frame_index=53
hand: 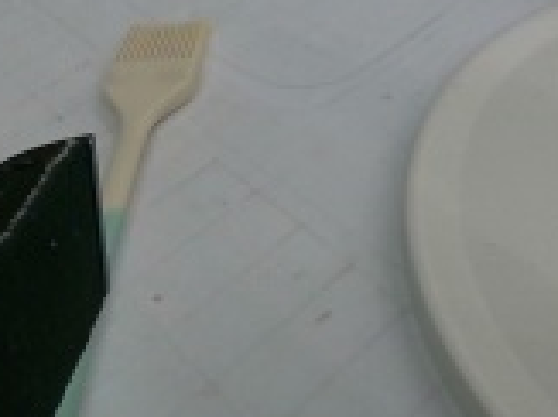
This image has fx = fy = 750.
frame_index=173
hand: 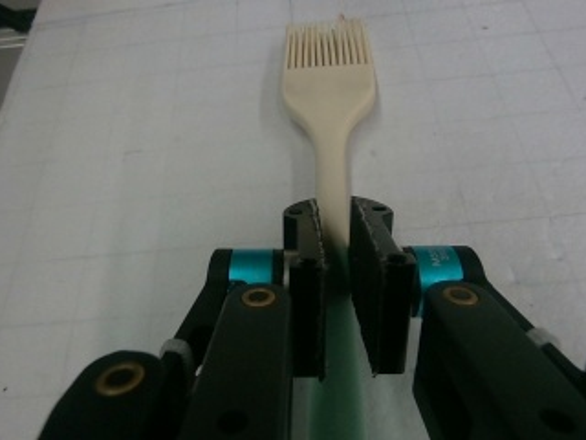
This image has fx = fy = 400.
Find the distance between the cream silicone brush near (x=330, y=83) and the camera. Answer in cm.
13.3
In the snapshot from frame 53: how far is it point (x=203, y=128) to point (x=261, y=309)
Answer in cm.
7.4
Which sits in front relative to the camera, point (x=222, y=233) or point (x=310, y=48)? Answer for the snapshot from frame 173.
point (x=222, y=233)
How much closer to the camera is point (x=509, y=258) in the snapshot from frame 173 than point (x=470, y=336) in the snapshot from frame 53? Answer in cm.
5.2
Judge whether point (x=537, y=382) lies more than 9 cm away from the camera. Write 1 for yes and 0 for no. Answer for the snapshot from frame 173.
0
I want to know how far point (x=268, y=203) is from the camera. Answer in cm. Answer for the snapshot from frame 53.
21.5
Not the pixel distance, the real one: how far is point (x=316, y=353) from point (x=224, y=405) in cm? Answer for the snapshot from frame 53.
2.5
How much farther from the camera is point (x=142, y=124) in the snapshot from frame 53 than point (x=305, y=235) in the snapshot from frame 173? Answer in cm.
15.8
